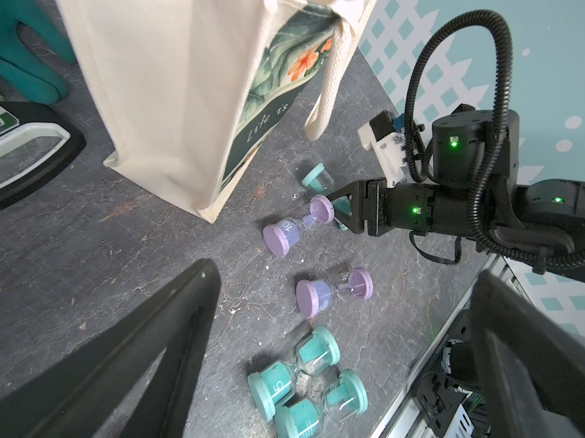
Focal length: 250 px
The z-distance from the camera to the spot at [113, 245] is 0.279 metres.
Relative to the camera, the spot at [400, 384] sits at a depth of 0.371 metres.
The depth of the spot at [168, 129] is 0.195 metres.
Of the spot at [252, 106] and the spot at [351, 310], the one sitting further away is the spot at [351, 310].
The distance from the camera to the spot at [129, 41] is 0.135 metres.
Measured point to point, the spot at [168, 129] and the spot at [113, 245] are 0.160 metres apart.
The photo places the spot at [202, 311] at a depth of 0.090 metres.
